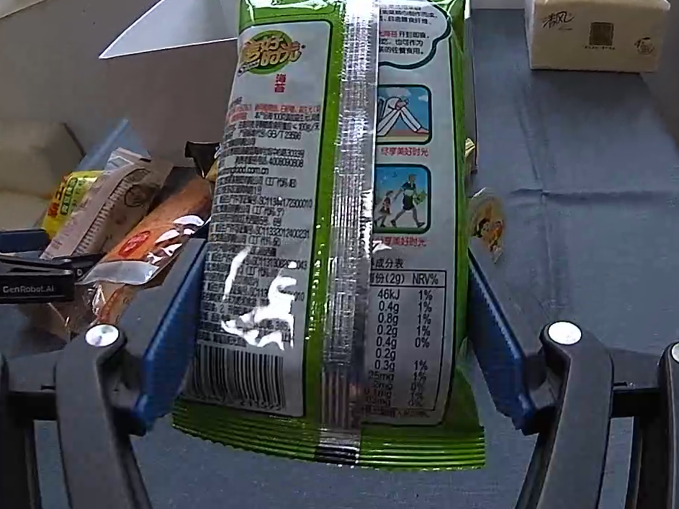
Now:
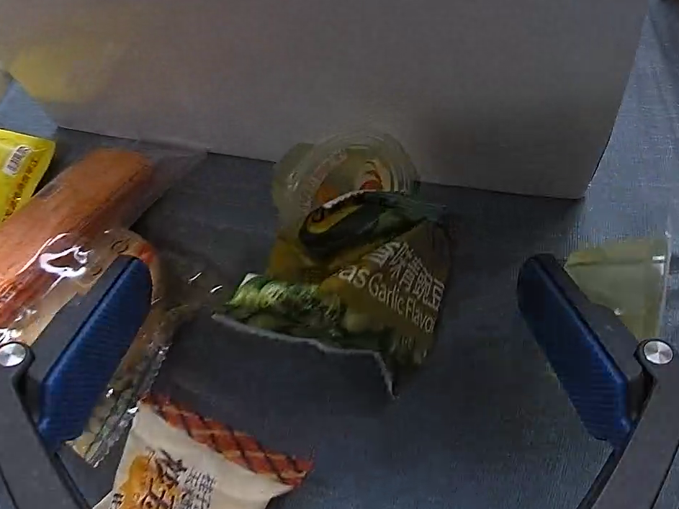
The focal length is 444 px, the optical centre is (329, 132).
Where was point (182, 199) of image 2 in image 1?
hidden
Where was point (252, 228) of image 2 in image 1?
hidden
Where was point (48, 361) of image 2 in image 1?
on the gripper
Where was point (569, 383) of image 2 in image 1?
on the gripper
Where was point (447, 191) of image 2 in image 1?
hidden
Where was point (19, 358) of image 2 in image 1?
on the gripper
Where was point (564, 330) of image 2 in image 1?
on the gripper
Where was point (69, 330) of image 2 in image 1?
on the gripper
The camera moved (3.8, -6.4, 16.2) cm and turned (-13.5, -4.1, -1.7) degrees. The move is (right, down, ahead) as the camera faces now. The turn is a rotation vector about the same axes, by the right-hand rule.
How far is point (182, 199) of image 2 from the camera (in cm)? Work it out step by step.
In image 1: hidden, so can't triangulate
Estimated depth ~ 18.0 cm
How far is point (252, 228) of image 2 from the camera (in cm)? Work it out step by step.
In image 1: hidden, so can't triangulate
Estimated depth ~ 16.3 cm
